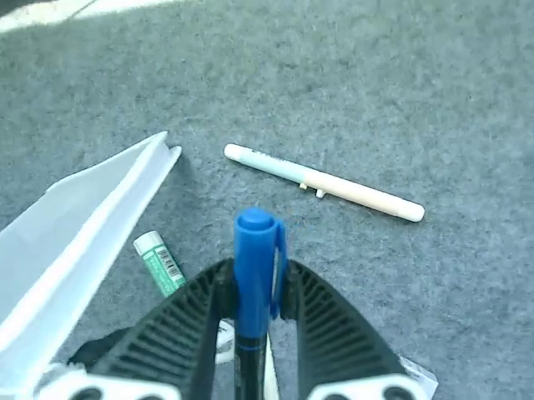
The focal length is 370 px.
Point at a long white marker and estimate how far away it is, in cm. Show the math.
Pixel: (382, 202)
Opposite edges: (225, 153), (421, 218)
Span in pixels = √((421 - 225)² + (218 - 153)²) = 206 px
Actual span ≈ 14.1 cm
Depth = focal length × actual span / span in pixels = 370 × 14.1 / 206 = 25.3 cm
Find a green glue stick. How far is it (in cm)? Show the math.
Pixel: (168, 275)
Opposite edges: (148, 269), (171, 256)
Span in pixels = √((171 - 148)² + (269 - 256)²) = 26 px
Actual span ≈ 1.8 cm
Depth = focal length × actual span / span in pixels = 370 × 1.8 / 26 = 25.6 cm
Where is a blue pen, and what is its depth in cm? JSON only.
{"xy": [259, 233], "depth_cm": 11.0}
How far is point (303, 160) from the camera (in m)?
0.27
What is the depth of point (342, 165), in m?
0.26
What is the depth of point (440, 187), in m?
0.24
